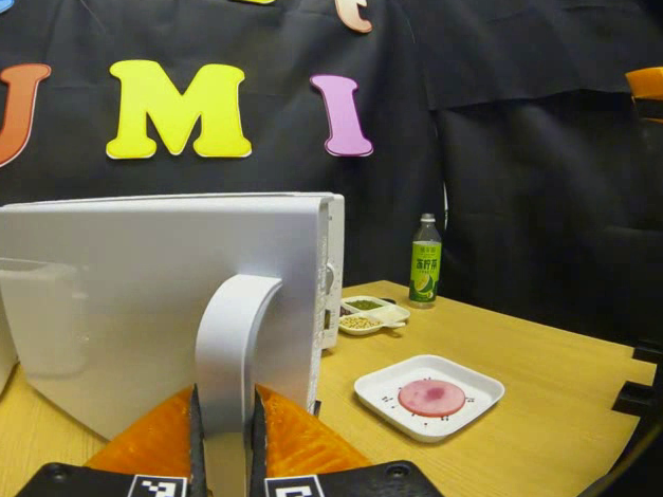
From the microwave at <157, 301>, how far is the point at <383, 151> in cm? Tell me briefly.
Somewhere around 96.2 cm.
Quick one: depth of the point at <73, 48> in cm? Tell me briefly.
Close to 46.8 cm.
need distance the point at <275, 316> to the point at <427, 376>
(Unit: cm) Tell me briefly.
34.6 cm or so.
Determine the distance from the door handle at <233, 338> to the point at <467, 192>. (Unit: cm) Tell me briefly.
Estimated: 113.9 cm.
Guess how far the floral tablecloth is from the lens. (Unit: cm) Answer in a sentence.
No floral tablecloth in view, so I can't say.
